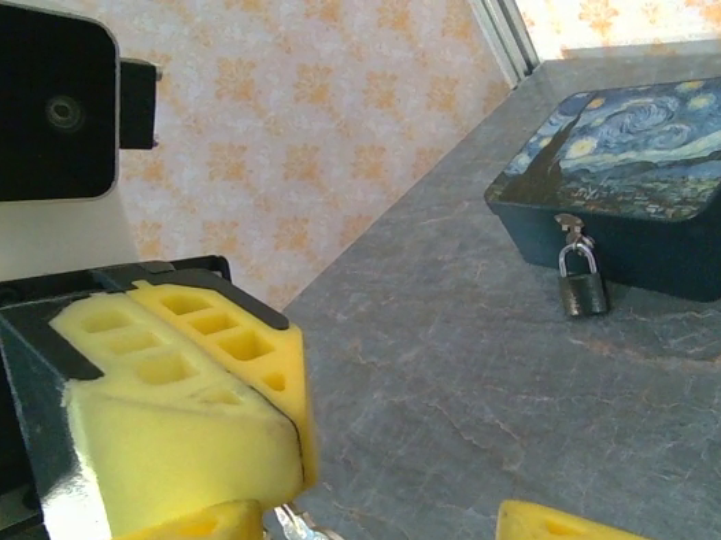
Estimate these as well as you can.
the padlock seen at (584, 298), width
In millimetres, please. 28 millimetres or so.
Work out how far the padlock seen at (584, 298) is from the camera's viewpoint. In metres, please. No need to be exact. Roughly 0.37 metres.
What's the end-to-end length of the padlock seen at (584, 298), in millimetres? My estimate is 51 millimetres.
